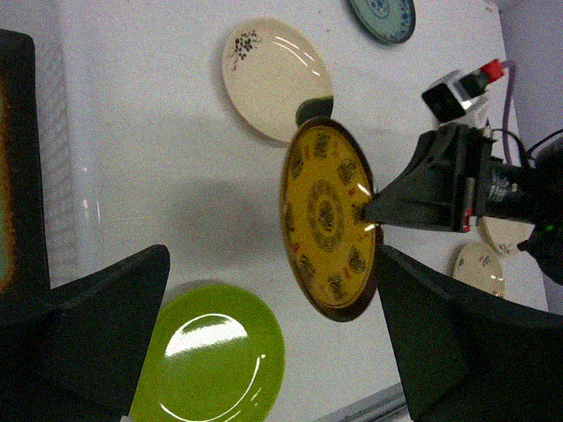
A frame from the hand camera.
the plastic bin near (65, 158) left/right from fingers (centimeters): left: 12.4
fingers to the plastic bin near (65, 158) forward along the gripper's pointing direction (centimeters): 7.4
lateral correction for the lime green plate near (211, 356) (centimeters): left: 6.2
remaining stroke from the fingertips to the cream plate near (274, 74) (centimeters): 30.1
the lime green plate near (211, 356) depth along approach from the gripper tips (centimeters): 1.9
